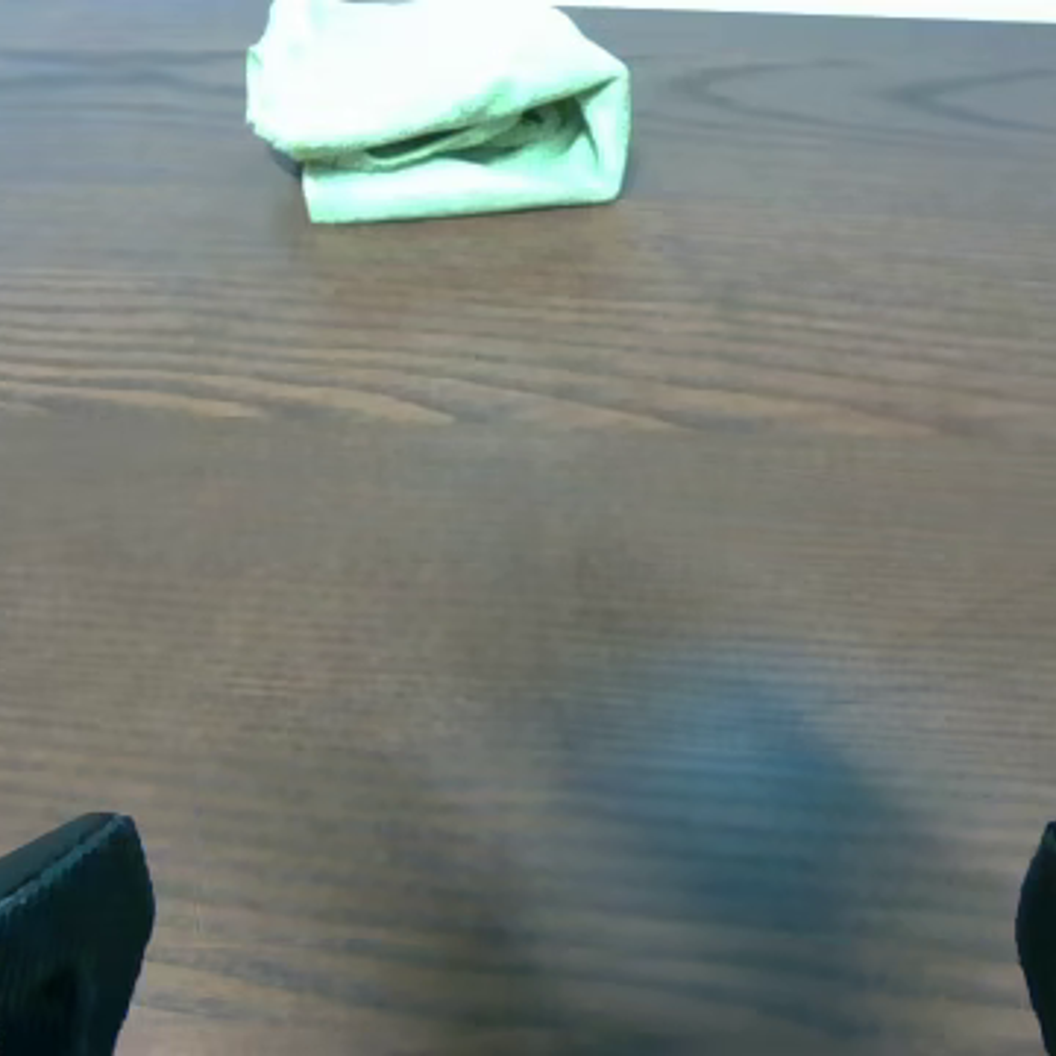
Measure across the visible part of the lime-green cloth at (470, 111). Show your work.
True size ~ 14.5 cm
Edges: (247, 111), (629, 111)
Apparent size = 629 - 247 = 382 px
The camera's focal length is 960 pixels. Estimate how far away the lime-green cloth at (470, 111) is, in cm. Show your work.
Distance from the camera = focal length * true size / apparent size = 960 * 14.5 / 382 = 36.4 cm
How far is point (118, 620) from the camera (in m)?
0.259
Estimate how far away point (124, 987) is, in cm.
9.4
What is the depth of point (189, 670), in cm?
24.9
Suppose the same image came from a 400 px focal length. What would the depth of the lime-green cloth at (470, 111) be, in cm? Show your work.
Distance from the camera = focal length * true size / apparent size = 400 * 14.5 / 382 = 15.2 cm
